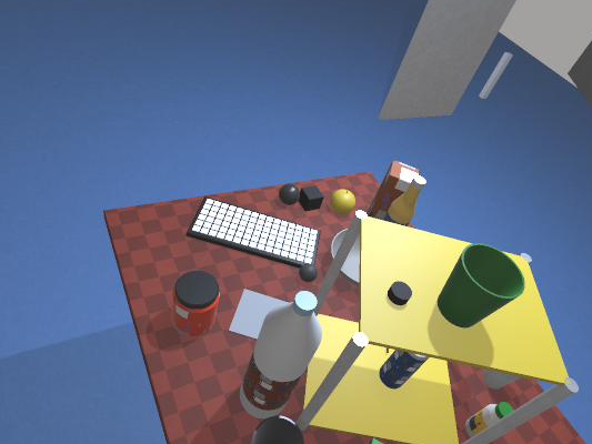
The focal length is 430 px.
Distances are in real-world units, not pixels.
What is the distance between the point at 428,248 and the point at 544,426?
0.52 metres

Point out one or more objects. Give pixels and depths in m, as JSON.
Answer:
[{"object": "cube", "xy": [310, 198], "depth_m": 1.107}, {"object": "jar", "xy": [194, 303], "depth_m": 0.751}, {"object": "ball", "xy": [289, 194], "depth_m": 1.096}, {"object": "keyboard", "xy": [254, 233], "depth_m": 1.018}]

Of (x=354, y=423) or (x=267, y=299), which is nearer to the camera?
(x=354, y=423)

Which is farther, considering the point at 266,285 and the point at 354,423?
the point at 266,285

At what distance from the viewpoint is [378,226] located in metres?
0.69

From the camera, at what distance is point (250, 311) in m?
0.89

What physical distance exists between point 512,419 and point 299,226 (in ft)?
2.00

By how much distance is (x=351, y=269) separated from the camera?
3.377 feet

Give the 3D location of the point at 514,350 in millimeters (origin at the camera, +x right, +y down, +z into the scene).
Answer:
(306, 180, 581)

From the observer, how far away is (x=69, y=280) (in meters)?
1.61

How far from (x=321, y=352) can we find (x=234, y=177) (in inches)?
58.34

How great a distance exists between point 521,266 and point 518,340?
159mm

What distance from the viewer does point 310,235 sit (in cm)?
105.5

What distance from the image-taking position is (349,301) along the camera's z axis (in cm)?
96.7

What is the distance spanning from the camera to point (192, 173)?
2.15 meters

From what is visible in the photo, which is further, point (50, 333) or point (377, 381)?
point (50, 333)

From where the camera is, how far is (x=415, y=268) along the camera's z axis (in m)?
0.65

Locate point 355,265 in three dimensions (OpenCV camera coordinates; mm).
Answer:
(147, 108, 1040)
